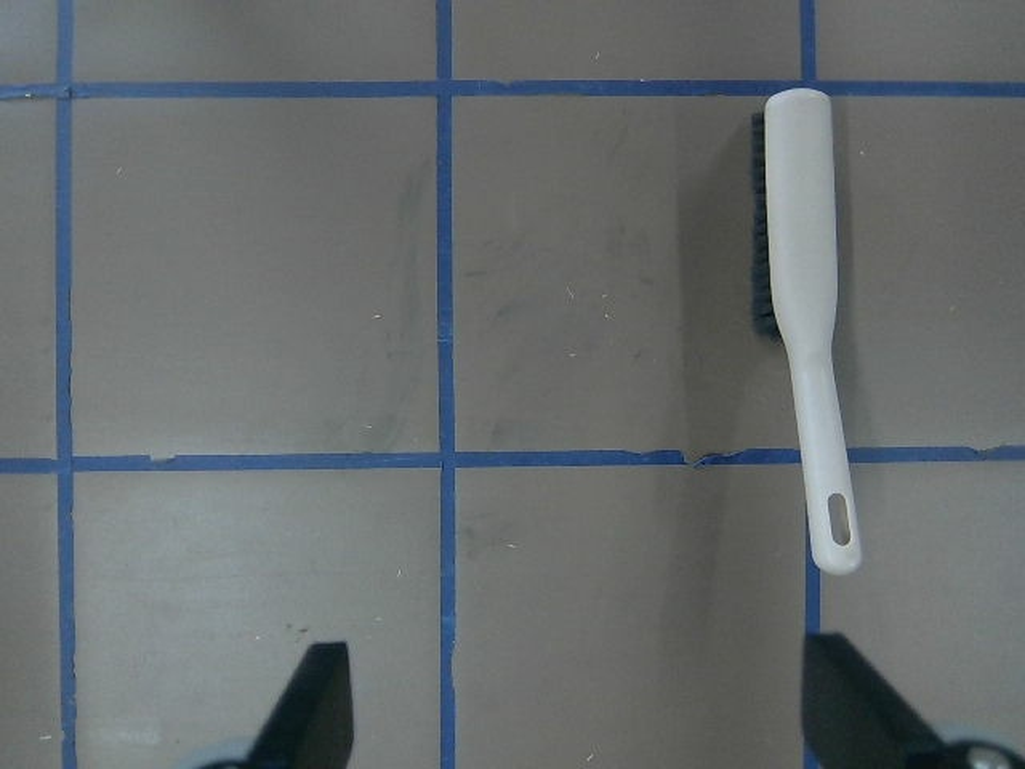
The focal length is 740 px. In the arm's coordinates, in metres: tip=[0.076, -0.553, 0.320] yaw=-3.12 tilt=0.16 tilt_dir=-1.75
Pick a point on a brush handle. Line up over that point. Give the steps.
Brush handle: pixel (798, 119)
Where the gripper would land: (525, 502)
Gap right in the picture ≈ 0.159 m
Gap up in the picture ≈ 0.220 m
Picture right, in the arm's axes = (cos(yaw), sin(yaw)) = (cos(-3.12), sin(-3.12)) = (-1.000, -0.022)
Picture up, in the arm's axes = (-sin(yaw), cos(yaw)) = (0.022, -1.000)
Move = gap right · picture right + gap up · picture up = 0.159 · (-1.000, -0.022) + 0.220 · (0.022, -1.000) = (-0.154, -0.223) m
Goal = tip + move = (0.076, -0.553) + (-0.154, -0.223) = (-0.078, -0.776) m
Distance to move = √((-0.154)² + (-0.223)²) = 0.271 m
Already lined up (within 0.02 m)? 0.271 ≥ 0.02, so no
